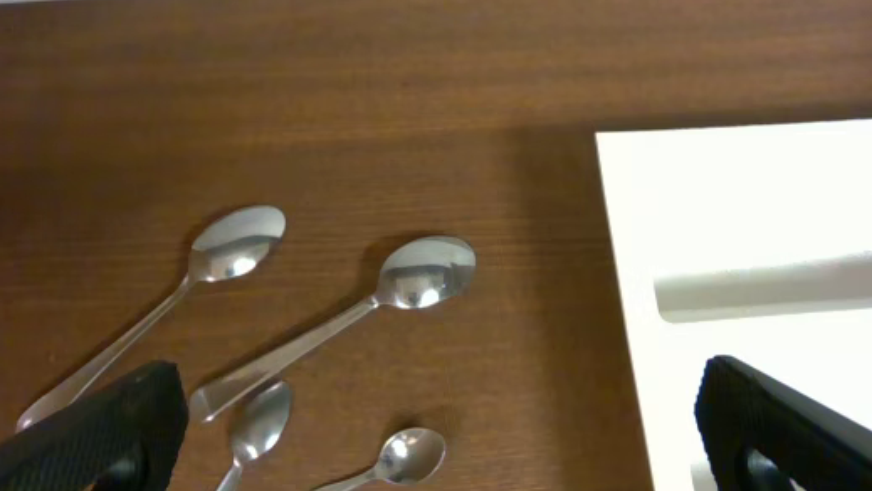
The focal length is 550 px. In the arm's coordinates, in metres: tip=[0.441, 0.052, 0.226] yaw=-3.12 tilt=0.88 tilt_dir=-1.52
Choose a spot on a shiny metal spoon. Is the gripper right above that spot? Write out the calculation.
Shiny metal spoon: at (239, 237)
Where the gripper would land: (453, 425)
Gap right in the image ≈ -0.136 m
Gap up in the image ≈ 0.108 m
Image right, in the arm's axes = (cos(yaw), sin(yaw)) = (cos(-3.12), sin(-3.12)) = (-1.000, -0.022)
Image up, in the arm's axes = (-sin(yaw), cos(yaw)) = (0.022, -1.000)
Move = gap right × image right + gap up × image up = -0.136 × (-1.000, -0.022) + 0.108 × (0.022, -1.000) = (0.138, -0.105) m
Goal = tip + move = (0.441, 0.052) + (0.138, -0.105) = (0.579, -0.053) m
Distance to move = √(0.138² + (-0.105)²) = 0.173 m
Lined up (within 0.02 m)? 0.173 ≥ 0.02, so no
